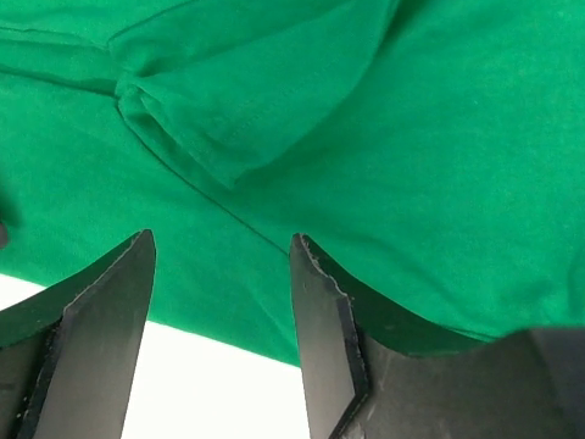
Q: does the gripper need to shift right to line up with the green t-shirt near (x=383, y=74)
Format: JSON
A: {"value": true}
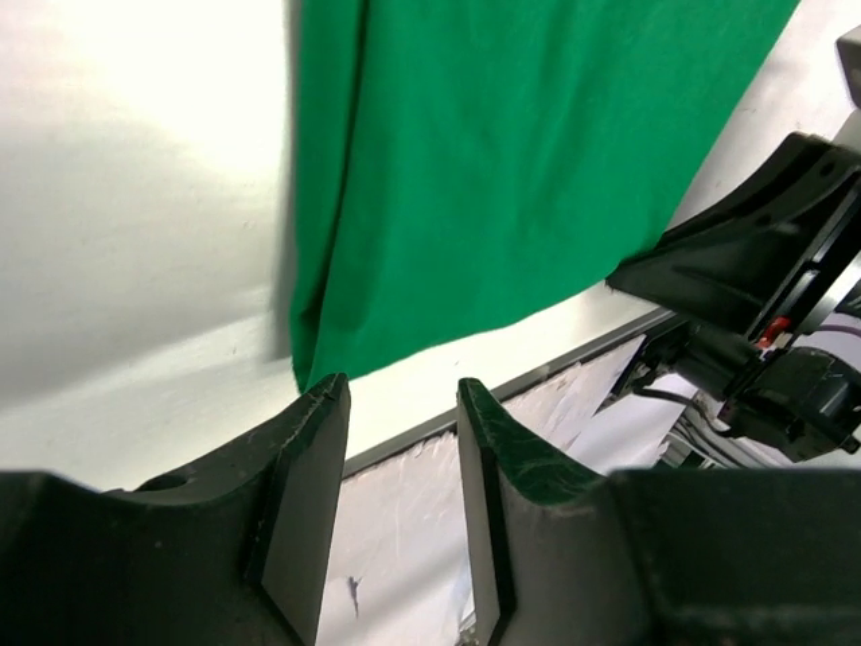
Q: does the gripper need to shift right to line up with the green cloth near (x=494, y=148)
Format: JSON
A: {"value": true}
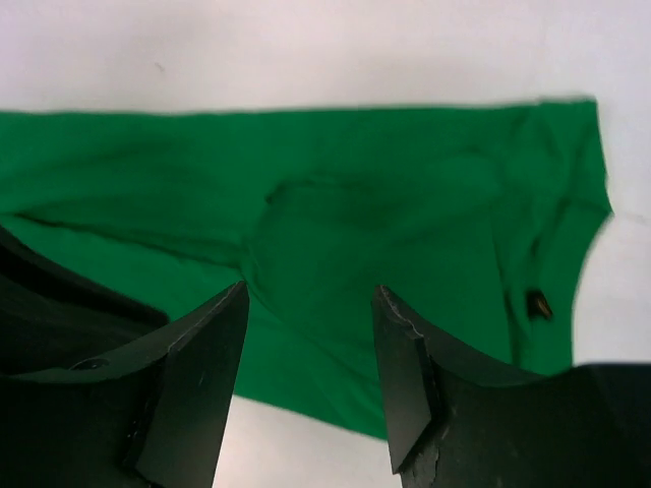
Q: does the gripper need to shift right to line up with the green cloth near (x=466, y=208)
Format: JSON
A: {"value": true}
